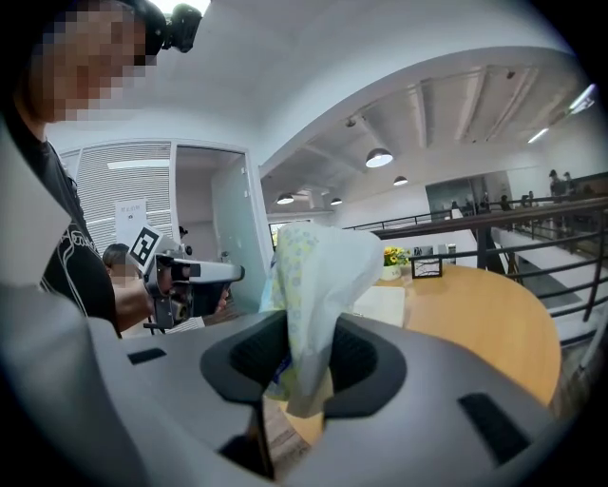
### If I'm looking through this camera, how far away is the spot at pixel (419, 165)?
~3.82 m

### how far away is the packet located at (314, 295) from the camera in this shot
~0.09 m

### When you look at this photo, can you tell me which of the two, the spot at pixel (372, 215) or the spot at pixel (216, 120), is positioned farther away from the camera that took it?
the spot at pixel (372, 215)

### Say which is more distant from the camera: the spot at pixel (278, 153) or the spot at pixel (397, 195).
the spot at pixel (397, 195)

### Determine whether the spot at pixel (362, 305) is positioned at a distance of less than 0.7 m from the camera. Answer yes or no.
yes

### Tell me how far it is between the spot at pixel (325, 145) and the packet located at (314, 295).
~4.08 m

### Estimate the camera's range to the spot at pixel (325, 145).
~3.26 m

